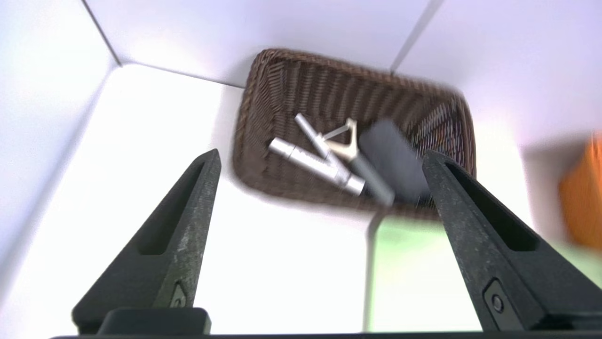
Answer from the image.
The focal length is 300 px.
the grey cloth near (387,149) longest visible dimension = 0.136 m
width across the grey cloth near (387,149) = 0.064 m
